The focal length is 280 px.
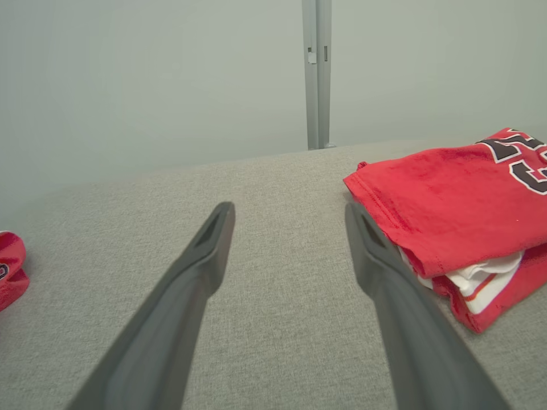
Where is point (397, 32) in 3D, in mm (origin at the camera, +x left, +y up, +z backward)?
(-315, 437, -673)

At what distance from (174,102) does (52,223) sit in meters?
0.441

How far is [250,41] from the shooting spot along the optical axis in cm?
64.5

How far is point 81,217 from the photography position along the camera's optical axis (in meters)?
0.366

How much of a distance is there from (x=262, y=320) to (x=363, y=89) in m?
0.713

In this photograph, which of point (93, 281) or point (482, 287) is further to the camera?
point (93, 281)

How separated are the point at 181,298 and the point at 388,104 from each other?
0.846m

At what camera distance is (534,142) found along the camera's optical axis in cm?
28.0

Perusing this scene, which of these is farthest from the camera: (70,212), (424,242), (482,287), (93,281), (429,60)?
(429,60)

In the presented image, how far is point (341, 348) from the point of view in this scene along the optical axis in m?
0.195

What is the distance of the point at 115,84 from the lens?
2.170ft

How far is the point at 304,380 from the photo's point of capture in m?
0.183

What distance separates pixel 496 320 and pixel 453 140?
0.346 m

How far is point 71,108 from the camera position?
67.8cm

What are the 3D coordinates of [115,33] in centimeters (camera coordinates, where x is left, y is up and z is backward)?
(35.1, 38.4, -60.5)

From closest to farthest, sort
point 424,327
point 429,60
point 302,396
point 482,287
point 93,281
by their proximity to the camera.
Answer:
point 424,327 < point 302,396 < point 482,287 < point 93,281 < point 429,60

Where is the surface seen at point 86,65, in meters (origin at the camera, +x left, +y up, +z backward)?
(0.433, 0.324, -0.633)

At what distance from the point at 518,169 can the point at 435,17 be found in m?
0.616

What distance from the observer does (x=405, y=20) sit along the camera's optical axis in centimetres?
65.9

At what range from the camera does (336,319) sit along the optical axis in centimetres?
21.1

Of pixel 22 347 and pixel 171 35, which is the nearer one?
pixel 22 347

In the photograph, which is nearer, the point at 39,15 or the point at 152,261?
the point at 152,261

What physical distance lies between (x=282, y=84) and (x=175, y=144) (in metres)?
0.327
